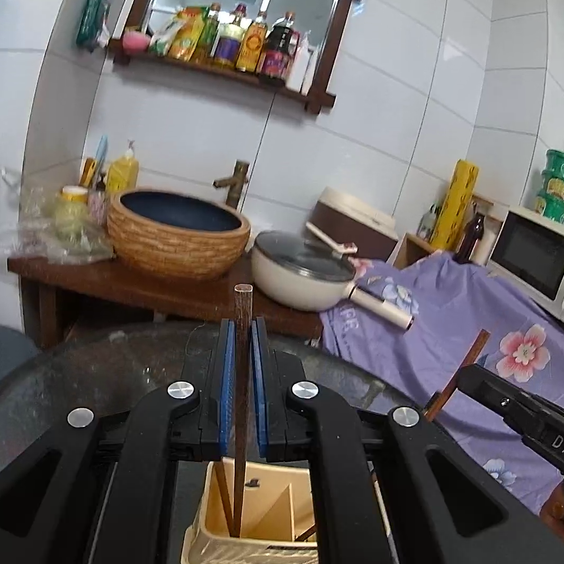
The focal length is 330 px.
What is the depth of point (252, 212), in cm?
114.1
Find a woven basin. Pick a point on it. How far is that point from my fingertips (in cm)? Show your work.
Where the fingertips would meet: at (244, 328), depth ~ 13.1 cm
Woven basin: at (161, 232), depth ~ 68.0 cm
Forward = object depth - fingertip depth = 68.0 - 13.1 = 54.9 cm
Right of the fingertips ~ -17.8 cm
Down from the fingertips ~ -5.8 cm
Distance = sqrt(forward**2 + right**2 + down**2) = sqrt(54.9**2 + (-17.8)**2 + (-5.8)**2) = 58.0 cm
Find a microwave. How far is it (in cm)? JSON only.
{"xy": [523, 249], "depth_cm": 74.4}
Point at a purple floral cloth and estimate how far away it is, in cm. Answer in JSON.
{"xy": [455, 302], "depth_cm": 84.4}
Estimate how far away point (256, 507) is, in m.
0.222
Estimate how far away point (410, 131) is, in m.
1.097
